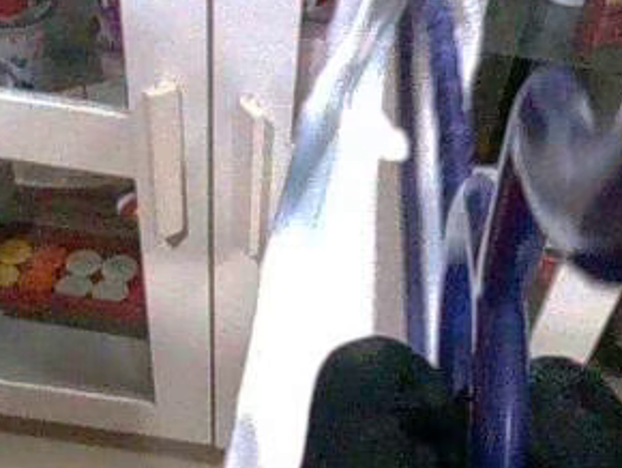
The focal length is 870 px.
In this photo, does pixel column 125, row 305 lie less than 1700 mm from the point the shot was taken from? Return JSON. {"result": true}
Does pixel column 76, row 93 lie beyond 2000 mm of the camera? Return JSON. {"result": false}
Estimate depth: pixel column 153, row 376. I need it in millimeters. Return JSON. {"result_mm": 830}
Relative to the camera, is pixel column 125, row 138 nearer than pixel column 11, row 202? Return JSON. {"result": true}
Find the depth of pixel column 33, row 327. I need it in millimeters. Return JSON. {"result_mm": 943}
I'd like to know the distance between pixel column 125, row 305 and pixel column 76, row 93. I need it in millimeters. Return JSON. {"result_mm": 272}
